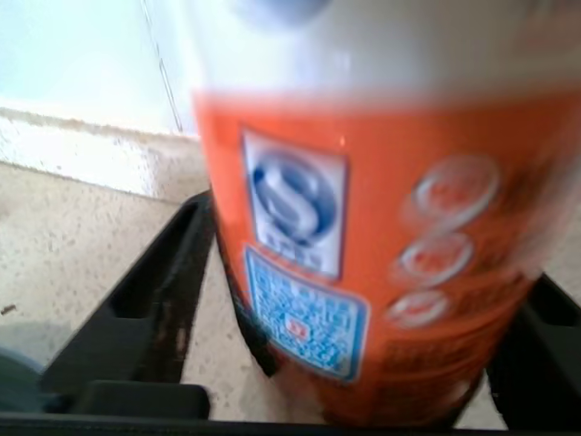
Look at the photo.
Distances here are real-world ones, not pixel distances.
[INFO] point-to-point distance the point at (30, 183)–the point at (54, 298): 11.9 cm
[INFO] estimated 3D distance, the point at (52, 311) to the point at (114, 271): 3.4 cm
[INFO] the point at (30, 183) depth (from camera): 28.2 cm
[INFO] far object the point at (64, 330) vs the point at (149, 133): the point at (149, 133)
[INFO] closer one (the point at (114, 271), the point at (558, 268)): the point at (558, 268)
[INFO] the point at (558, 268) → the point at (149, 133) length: 23.6 cm
